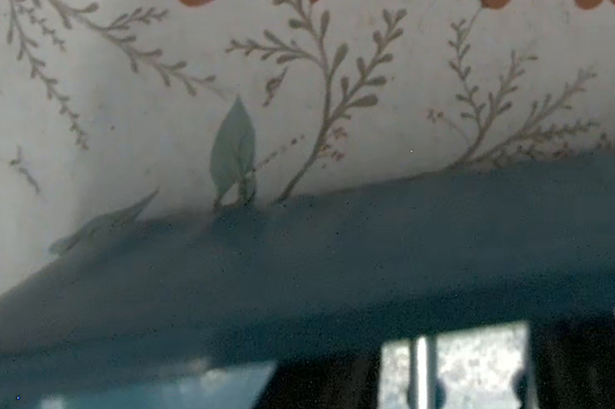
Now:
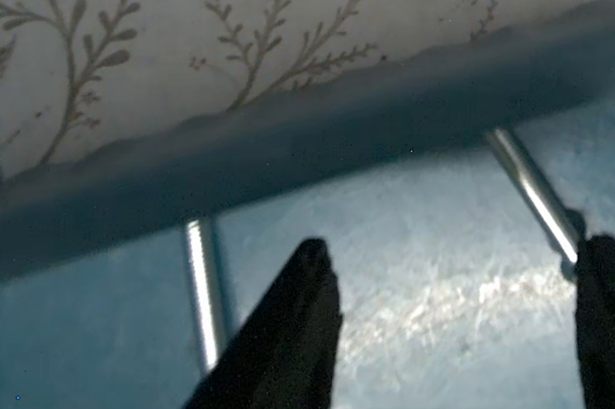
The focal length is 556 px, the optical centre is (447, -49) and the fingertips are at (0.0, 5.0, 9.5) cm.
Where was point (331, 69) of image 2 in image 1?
[553, 140]
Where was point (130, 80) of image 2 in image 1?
[375, 122]
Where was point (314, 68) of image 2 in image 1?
[537, 136]
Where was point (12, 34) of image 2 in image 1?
[283, 67]
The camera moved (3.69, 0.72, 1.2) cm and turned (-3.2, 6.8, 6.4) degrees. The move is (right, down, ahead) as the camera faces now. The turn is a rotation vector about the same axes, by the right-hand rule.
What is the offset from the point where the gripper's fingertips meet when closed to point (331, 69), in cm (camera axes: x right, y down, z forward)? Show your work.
Match in image 1: (553, 140)
Lens distortion: small
Corrected for the turn = (553, 140) rotated by (3.2, -6.8, -6.4) degrees = (503, 94)
Parallax in x = 503 - 331 = 172 px
Pixels from centre = 503 - 447 = 56 px
Depth = (focal length * move right - pixels from centre * move ahead) / parallax = (556 * 3.69 - 56 * 1.2) / 172 = (2051.64 - 67.2) / 172 = 1984.44 / 172 = 11.5 cm
Right of the camera = (x - centre x) * depth / focal length = (331 - 447) * 11.5 / 556 = -2.4 cm
Down from the camera = (y - centre y) * depth / focal length = (69 - (-49)) * 11.5 / 556 = 2.4 cm
Offset = (right, down, depth) - fingertips = (-2.4, 2.4, 11.5) - (0.0, 5.0, 9.5) = (-2.4, -2.6, 2.0) cm
Between the fingers? no
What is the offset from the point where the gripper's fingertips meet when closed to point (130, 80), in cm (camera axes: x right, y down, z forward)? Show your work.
Match in image 1: (375, 122)
Lens distortion: small
Corrected for the turn = (375, 122) rotated by (3.2, -6.8, -6.4) degrees = (326, 102)
Parallax in x = 326 - 130 = 196 px
Pixels from centre = 326 - 447 = -121 px
Depth = (focal length * move right - pixels from centre * move ahead) / parallax = (556 * 3.69 - (-121) * 1.2) / 196 = (2051.64 - (-145.2)) / 196 = 2196.84 / 196 = 11.2 cm
Right of the camera: about -6.4 cm
Down from the camera: about 2.4 cm
Offset = (right, down, depth) - fingertips = (-6.4, 2.4, 11.2) - (0.0, 5.0, 9.5) = (-6.4, -2.6, 1.7) cm
Between the fingers? no
